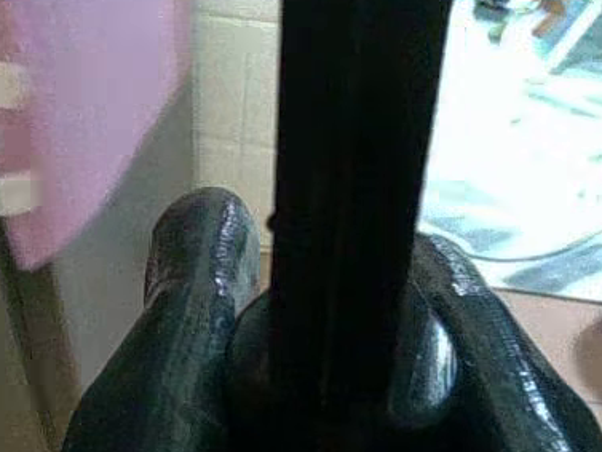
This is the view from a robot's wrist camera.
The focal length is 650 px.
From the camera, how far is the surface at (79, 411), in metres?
Close to 0.061 m.
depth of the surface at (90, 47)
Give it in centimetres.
That's 56.9 cm.
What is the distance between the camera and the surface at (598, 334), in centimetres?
Roughly 122.0 cm.
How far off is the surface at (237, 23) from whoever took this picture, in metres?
Roughly 1.049 m from the viewpoint.
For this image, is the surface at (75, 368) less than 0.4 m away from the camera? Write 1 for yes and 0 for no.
0
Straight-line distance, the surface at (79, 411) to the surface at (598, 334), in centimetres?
I get 130.1 cm.
